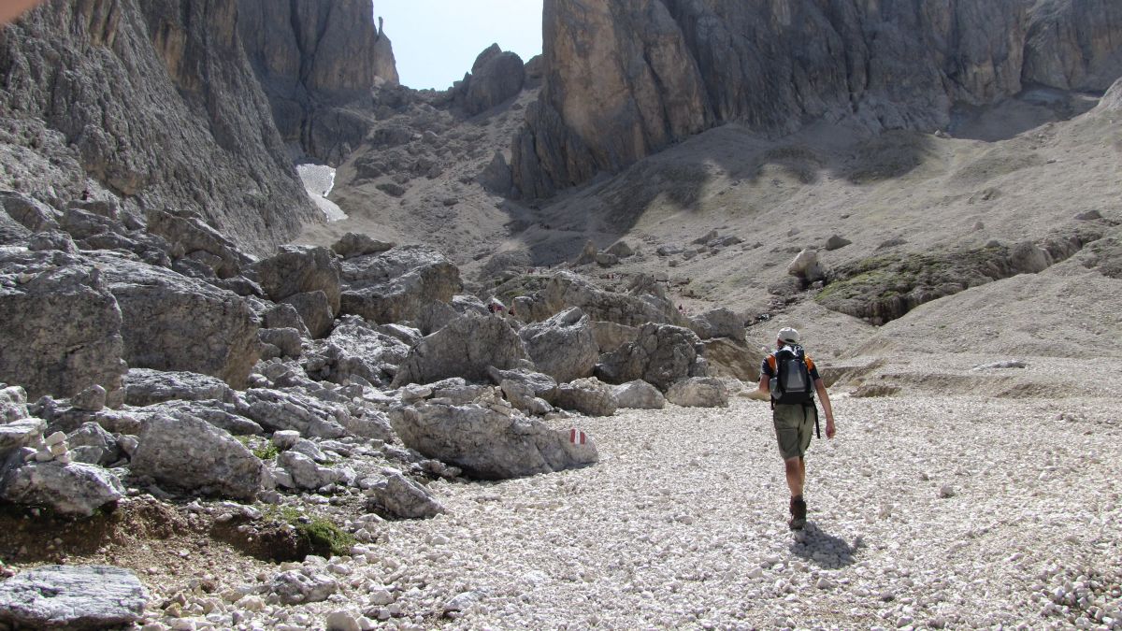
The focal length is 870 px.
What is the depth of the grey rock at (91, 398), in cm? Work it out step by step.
Edges: (71, 398), (106, 398)
Actual span ≈ 34.0 cm
Apparent span = 106 - 71 = 35 px
Distance from the camera = focal length · actual span / apparent span = 870 · 34.0 / 35 = 845.1 cm
